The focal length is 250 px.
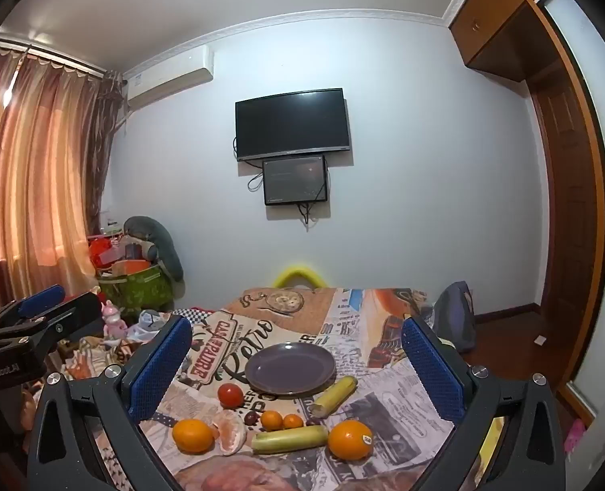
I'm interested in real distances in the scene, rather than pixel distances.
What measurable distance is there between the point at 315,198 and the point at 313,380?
1.171 meters

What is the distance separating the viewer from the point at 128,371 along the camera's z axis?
2.51 inches

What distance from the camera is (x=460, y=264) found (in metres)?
1.493

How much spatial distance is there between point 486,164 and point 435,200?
1.812 feet

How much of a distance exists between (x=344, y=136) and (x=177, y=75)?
136.3 cm

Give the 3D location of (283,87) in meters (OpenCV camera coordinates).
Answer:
(-0.125, -1.092, 1.467)

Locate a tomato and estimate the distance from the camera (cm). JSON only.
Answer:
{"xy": [230, 395], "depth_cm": 37.6}

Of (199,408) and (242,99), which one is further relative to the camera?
(242,99)

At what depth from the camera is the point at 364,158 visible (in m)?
1.479

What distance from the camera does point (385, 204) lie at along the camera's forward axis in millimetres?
1505

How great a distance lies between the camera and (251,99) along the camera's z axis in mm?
1435

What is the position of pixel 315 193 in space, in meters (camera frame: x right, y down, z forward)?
(0.081, -0.313, 1.471)

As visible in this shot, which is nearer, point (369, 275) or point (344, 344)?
point (344, 344)

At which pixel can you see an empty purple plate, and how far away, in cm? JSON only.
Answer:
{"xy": [290, 368], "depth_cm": 49.8}

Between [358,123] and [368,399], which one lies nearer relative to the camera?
[368,399]

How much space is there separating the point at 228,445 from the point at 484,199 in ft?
6.288

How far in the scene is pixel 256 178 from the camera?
1.582 m

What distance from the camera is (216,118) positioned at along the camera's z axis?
5.085 feet

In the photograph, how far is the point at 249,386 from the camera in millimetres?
440
